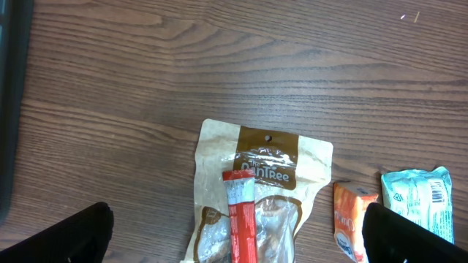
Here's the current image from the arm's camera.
### The snack bag @ 288,158 within 10 centimeters of the fingers' ends? Return a boolean.
false

